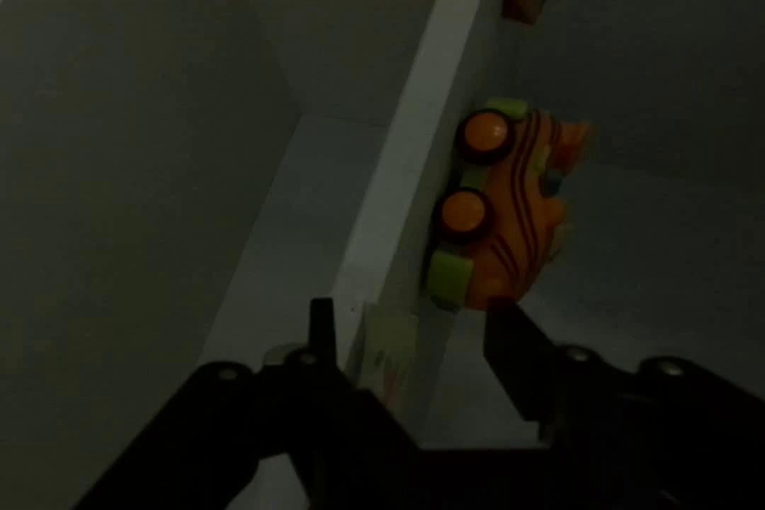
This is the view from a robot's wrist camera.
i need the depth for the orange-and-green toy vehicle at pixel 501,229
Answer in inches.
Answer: 10.3
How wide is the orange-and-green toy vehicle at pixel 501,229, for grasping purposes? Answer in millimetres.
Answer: 66
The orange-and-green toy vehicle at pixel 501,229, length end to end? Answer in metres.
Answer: 0.110
